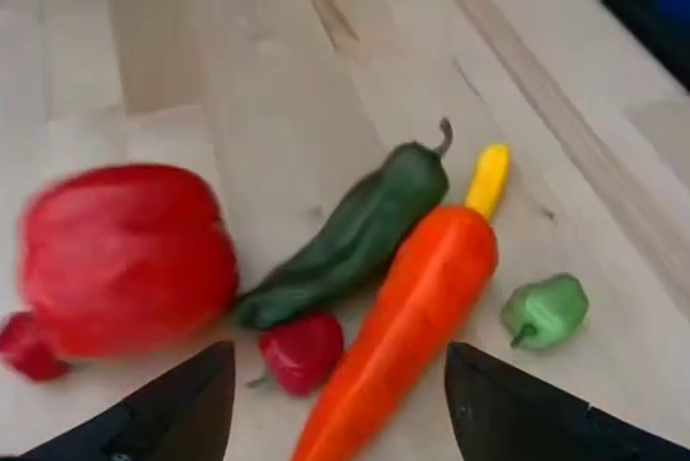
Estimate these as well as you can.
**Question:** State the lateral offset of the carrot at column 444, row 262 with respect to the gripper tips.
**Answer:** right by 4.8 cm

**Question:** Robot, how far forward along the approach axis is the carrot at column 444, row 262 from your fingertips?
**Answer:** 9.1 cm

